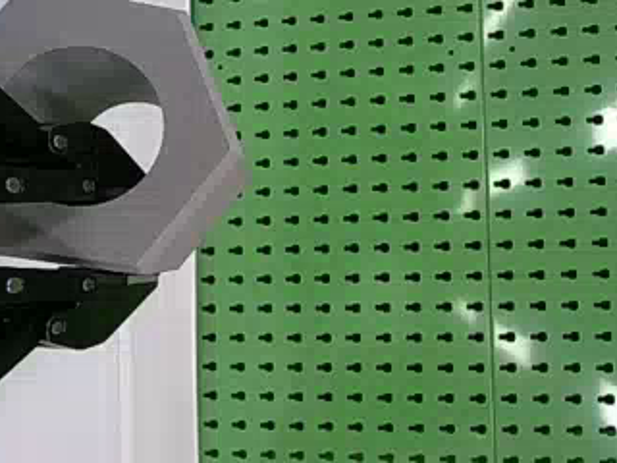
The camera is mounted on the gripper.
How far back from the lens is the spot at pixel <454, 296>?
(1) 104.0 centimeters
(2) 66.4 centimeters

(2)

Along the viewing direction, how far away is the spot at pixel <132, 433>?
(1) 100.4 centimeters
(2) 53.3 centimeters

(2)

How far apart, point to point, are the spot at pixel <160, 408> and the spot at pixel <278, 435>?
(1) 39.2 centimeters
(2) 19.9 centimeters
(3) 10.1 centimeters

(2)

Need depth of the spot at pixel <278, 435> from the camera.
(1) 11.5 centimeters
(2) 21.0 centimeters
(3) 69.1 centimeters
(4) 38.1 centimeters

(3)

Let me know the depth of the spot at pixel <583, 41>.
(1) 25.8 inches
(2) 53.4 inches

(1)

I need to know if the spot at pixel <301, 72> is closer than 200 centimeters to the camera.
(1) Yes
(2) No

(1)

